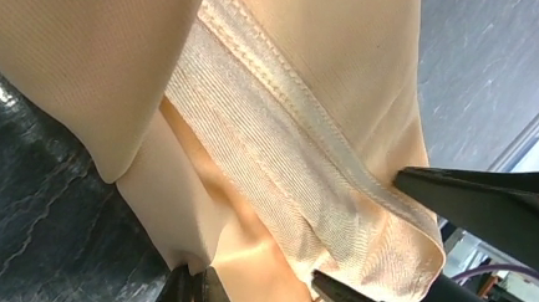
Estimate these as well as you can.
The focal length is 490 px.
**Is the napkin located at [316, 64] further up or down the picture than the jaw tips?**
In the picture, the napkin located at [316, 64] appears further up.

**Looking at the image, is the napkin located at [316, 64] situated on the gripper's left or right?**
Going by the photo, right.

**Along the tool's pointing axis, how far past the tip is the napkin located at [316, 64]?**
The napkin located at [316, 64]: 3.5 cm.

